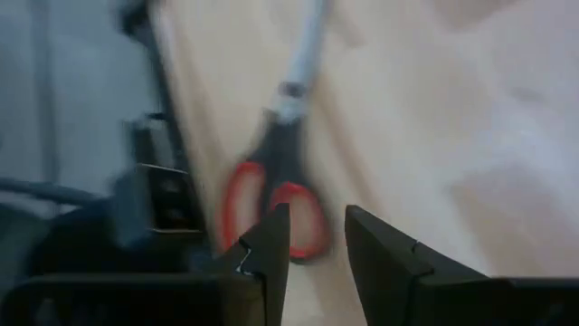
Find the distance between the spot at pixel (518,263) and the camera. Give it in centimetres. Leave out the unit.
13.4
is the spot at pixel (353,244) more distant from the lens than the spot at pixel (562,72)
True or false?
False
The spot at pixel (213,266) is how far from the camera? Give it in centimetres. Leave out the unit.
6.3
I need to know if the spot at pixel (171,54) is closer than 9.9 centimeters to the camera. True or false?
False
Let me know the depth of the spot at pixel (267,172). Give it in centimetres. Leave out the unit.
18.6
what is distance of the spot at pixel (523,307) to the camera
Give it in centimetres. Leave out the unit.
3.6
